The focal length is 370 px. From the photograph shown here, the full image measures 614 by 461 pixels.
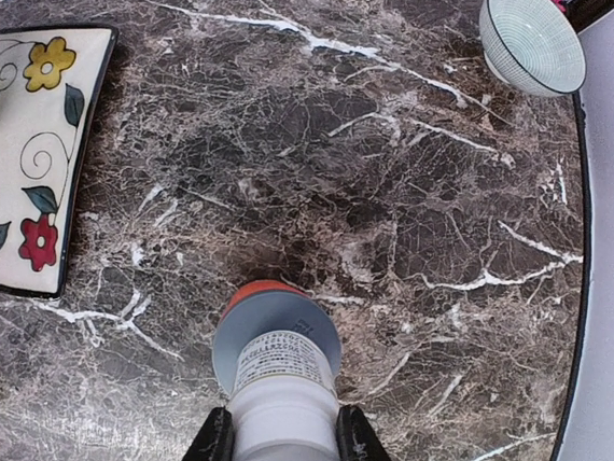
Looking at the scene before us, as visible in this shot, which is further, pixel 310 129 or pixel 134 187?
pixel 310 129

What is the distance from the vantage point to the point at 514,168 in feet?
0.934

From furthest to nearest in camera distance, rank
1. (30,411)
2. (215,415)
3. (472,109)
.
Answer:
(472,109) → (30,411) → (215,415)

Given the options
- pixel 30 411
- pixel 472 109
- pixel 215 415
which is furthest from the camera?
pixel 472 109

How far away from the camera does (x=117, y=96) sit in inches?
9.38

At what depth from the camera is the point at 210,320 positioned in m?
0.237

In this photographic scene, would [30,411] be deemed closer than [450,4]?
Yes

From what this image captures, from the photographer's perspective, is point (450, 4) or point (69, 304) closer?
point (69, 304)

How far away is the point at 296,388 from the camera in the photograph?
0.302 ft

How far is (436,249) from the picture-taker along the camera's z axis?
0.266 meters

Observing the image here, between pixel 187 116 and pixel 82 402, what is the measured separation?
22.5 centimetres

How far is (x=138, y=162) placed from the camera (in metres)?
0.238

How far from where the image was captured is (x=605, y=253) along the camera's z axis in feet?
1.090

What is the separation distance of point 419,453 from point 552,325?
0.539 feet

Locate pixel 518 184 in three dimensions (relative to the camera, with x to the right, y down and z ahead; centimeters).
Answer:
(18.4, -4.0, 28.4)

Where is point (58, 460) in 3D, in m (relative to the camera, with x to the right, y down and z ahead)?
(-0.194, 0.183, 0.206)

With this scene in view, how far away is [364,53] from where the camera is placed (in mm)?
271

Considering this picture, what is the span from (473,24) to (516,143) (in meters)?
0.123

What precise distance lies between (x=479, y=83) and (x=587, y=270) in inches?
9.17

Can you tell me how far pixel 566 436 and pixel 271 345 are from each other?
0.428 meters

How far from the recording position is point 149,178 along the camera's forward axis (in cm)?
23.8

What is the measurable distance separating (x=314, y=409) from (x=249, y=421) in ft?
0.054

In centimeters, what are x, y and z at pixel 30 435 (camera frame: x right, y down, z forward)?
(-21.8, 16.5, 20.4)
